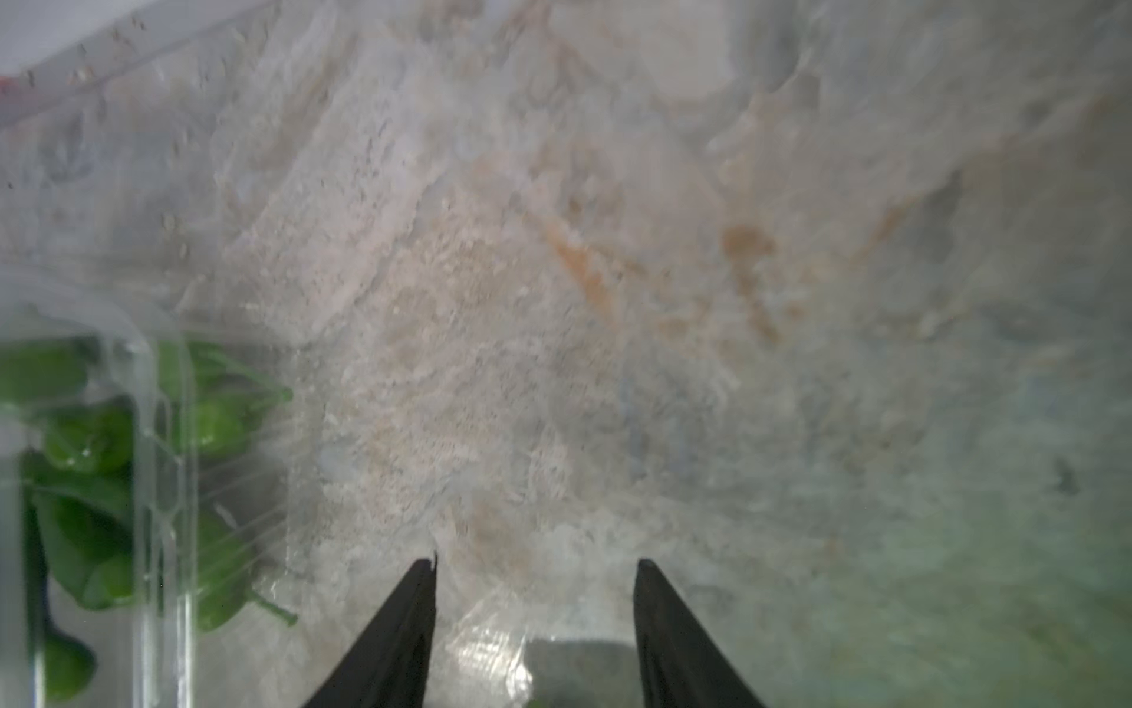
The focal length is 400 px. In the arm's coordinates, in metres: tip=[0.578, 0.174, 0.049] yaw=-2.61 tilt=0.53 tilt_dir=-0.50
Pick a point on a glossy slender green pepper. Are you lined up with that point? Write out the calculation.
Glossy slender green pepper: at (88, 547)
Spot straight below the gripper: (575, 530)
Offset right in the image ≈ -0.148 m
Offset up in the image ≈ -0.008 m
Image right, in the arm's axes = (cos(yaw), sin(yaw)) = (cos(-2.61), sin(-2.61)) = (-0.862, -0.507)
Image up, in the arm's axes = (-sin(yaw), cos(yaw)) = (0.507, -0.862)
Move = offset right · image right + offset up · image up = -0.148 · (-0.862, -0.507) + (-0.008) · (0.507, -0.862) = (0.124, 0.082) m
Goal = tip + move = (0.578, 0.174) + (0.124, 0.082) = (0.702, 0.256) m
Length of the move = √(0.124² + 0.082²) = 0.149 m
Lined up (within 0.02 m)? 0.149 ≥ 0.02, so no
